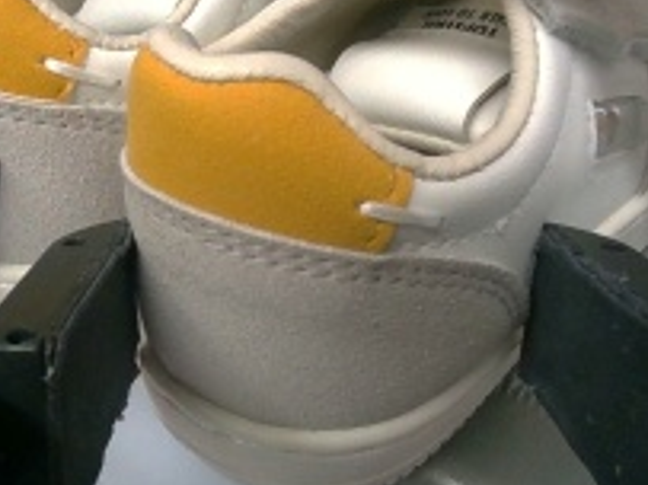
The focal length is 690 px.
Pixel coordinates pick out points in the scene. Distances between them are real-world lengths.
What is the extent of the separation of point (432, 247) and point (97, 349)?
0.041 meters

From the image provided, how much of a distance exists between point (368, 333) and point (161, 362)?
0.032 metres

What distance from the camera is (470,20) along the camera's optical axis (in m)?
0.101

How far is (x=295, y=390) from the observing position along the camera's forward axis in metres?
0.090

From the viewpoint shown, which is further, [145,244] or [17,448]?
[145,244]

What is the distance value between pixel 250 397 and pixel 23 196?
0.145 ft

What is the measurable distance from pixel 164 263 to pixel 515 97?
0.048 m

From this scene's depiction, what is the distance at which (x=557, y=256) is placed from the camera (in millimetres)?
91

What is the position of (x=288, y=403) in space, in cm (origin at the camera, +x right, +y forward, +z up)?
(-0.5, 9.1, -2.1)

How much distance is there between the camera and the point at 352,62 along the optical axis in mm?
101

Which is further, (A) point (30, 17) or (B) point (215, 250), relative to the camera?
(A) point (30, 17)

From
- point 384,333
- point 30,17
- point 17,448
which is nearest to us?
point 17,448

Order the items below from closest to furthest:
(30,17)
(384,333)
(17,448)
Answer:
(17,448) → (384,333) → (30,17)

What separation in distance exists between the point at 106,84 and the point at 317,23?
32 millimetres

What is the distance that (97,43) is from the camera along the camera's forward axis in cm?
10.4

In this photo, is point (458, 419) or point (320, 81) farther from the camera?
point (458, 419)

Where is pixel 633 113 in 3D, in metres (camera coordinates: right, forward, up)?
(0.045, 0.106, 0.019)

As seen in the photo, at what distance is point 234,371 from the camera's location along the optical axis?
0.297 ft

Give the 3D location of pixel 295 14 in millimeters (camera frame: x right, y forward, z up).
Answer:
(-4, 101, 33)

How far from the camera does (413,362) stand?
9.1cm

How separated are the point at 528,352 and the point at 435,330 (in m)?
0.018

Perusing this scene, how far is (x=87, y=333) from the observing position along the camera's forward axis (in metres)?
0.074

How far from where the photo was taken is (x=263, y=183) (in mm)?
77
